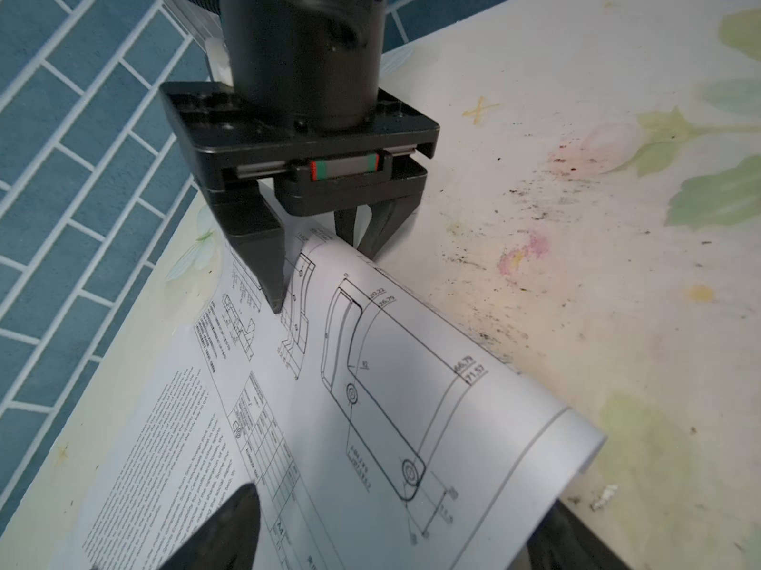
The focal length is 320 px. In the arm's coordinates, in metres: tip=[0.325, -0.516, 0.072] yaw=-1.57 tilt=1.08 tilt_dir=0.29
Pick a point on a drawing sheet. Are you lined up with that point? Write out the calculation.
Drawing sheet: pixel (411, 456)
Where the gripper would land, going straight down: (406, 495)
Gap right in the image ~ 0.004 m
Gap up in the image ~ 0.011 m
Image right, in the arm's axes = (cos(yaw), sin(yaw)) = (cos(-1.57), sin(-1.57)) = (0.001, -1.000)
Image up, in the arm's axes = (-sin(yaw), cos(yaw)) = (1.000, 0.001)
Move = gap right * image right + gap up * image up = 0.004 * (0.001, -1.000) + 0.011 * (1.000, 0.001) = (0.011, -0.004) m
Target = tip + move = (0.325, -0.516) + (0.011, -0.004) = (0.336, -0.520) m
Length of the move = sqrt(0.011**2 + (-0.004)**2) = 0.012 m
Lined up (within 0.02 m)? 0.012 < 0.02, so yes
